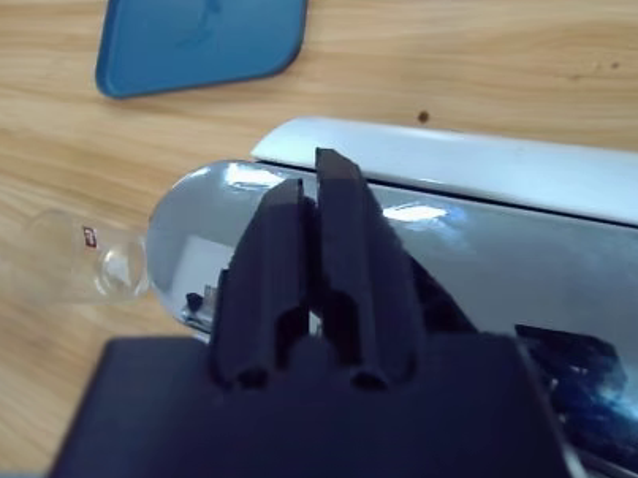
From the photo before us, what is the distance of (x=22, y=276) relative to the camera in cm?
47.6

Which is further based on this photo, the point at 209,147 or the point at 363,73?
the point at 209,147

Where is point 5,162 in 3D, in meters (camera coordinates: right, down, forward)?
(-0.354, -0.087, 0.523)

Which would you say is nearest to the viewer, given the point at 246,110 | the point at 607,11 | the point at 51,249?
the point at 607,11

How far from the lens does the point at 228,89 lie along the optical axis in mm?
411

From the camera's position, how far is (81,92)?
0.491 meters

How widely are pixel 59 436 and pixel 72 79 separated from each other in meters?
0.360

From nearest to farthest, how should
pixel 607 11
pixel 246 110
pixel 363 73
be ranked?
pixel 607 11 → pixel 363 73 → pixel 246 110

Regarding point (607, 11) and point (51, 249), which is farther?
point (51, 249)

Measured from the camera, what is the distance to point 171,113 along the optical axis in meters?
0.434

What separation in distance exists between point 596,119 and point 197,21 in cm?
34.8

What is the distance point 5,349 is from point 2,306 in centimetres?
4.5

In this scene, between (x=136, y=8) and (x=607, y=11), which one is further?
(x=136, y=8)

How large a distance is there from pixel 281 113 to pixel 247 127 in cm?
3.2

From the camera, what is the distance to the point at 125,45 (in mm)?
474

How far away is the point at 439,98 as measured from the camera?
1.087ft

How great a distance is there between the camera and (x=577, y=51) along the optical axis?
11.80 inches

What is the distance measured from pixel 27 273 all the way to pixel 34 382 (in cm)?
10.9

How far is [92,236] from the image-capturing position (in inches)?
17.54

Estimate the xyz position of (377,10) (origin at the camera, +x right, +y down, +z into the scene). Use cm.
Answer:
(4.6, -18.0, 36.5)

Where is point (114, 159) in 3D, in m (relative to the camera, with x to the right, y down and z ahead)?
(-0.199, -0.078, 0.452)

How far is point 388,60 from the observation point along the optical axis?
0.352 metres

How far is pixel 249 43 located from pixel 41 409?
0.381m
